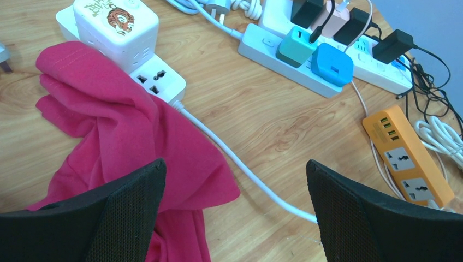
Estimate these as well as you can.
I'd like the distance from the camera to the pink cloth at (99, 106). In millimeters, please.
203 millimeters.
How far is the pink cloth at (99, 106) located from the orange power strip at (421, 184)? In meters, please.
0.419 meters.
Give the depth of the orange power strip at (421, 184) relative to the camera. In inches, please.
13.2 inches.
